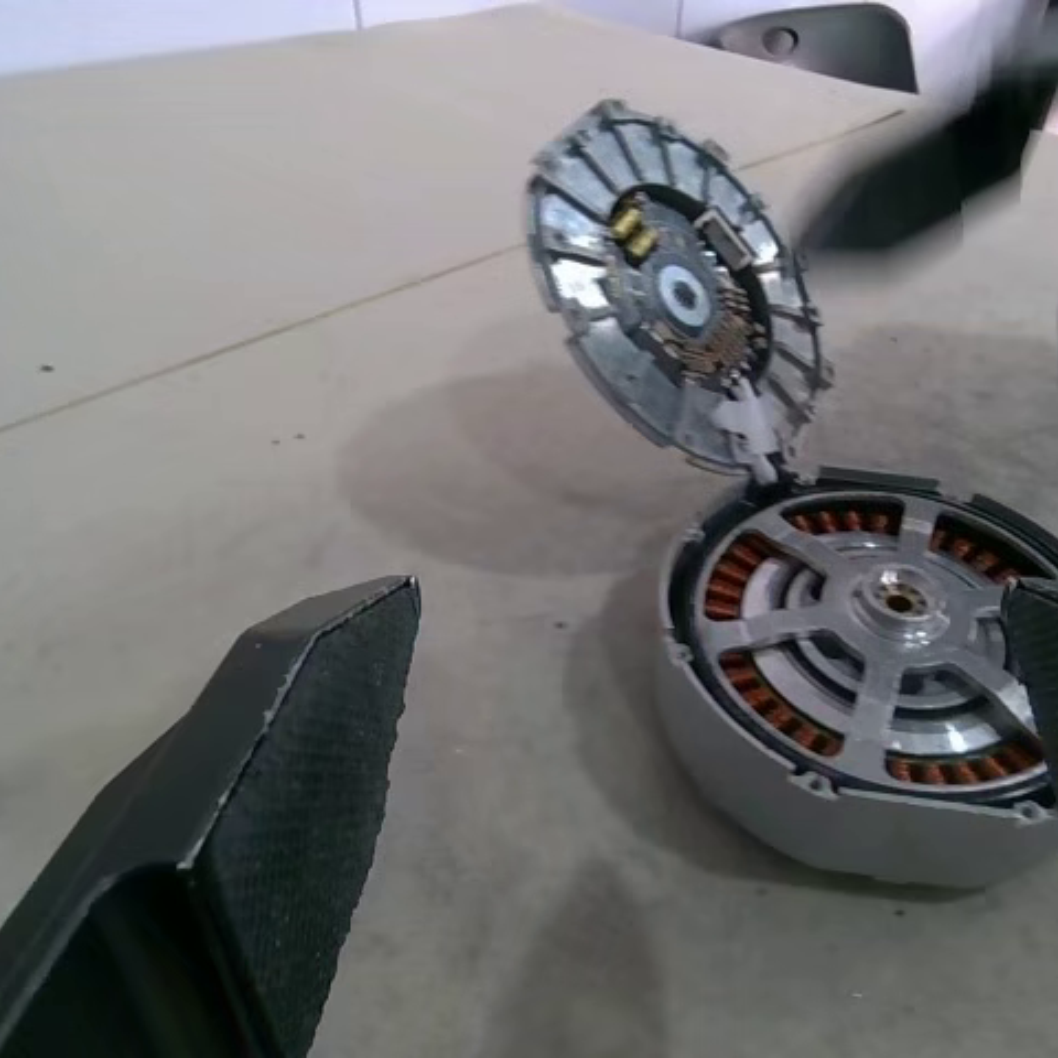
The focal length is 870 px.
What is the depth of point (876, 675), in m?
0.16
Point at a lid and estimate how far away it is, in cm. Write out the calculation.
Location: (664, 265)
Edge pixels: (556, 140), (793, 436)
Apparent span = √((793 - 556)² + (436 - 140)²) = 379 px
Real span ≈ 8.6 cm
Distance = focal length × real span / apparent span = 870 × 8.6 / 379 = 19.7 cm
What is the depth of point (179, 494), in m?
0.23
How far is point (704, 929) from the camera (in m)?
0.15
